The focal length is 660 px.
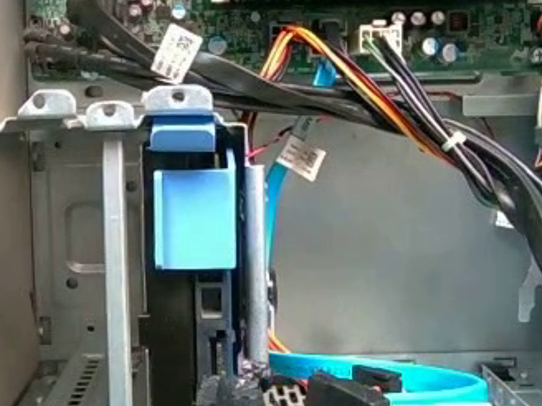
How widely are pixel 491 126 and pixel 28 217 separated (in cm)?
23.0

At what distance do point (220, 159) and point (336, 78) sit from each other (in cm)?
11.3

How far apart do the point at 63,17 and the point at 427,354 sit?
246mm

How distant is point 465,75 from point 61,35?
18.9cm

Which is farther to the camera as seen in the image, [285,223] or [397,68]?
[285,223]

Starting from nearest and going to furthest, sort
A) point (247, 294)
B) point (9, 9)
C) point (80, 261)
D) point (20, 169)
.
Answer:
1. point (247, 294)
2. point (9, 9)
3. point (20, 169)
4. point (80, 261)

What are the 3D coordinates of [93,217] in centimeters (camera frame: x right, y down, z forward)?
(-8.9, 0.7, 32.0)

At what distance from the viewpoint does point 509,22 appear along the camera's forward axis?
1.030 feet

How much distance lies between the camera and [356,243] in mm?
339

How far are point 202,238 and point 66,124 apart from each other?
47 mm

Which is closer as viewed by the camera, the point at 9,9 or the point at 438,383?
the point at 438,383

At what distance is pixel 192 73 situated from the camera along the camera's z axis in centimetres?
23.7

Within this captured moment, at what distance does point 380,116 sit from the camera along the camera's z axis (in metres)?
0.264

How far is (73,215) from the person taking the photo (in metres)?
0.319

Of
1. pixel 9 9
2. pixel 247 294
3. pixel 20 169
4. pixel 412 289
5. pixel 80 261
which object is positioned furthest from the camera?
pixel 412 289

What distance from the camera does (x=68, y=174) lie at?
0.316 m

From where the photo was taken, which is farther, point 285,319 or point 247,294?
point 285,319

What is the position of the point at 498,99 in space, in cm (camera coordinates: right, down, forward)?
(10.7, -5.0, 32.2)

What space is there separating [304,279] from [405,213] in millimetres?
60

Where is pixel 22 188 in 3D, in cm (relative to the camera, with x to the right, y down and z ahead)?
(-11.8, -0.6, 29.8)

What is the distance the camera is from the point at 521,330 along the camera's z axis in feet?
1.157

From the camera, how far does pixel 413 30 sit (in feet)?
1.009

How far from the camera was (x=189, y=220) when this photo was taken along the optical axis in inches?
6.67
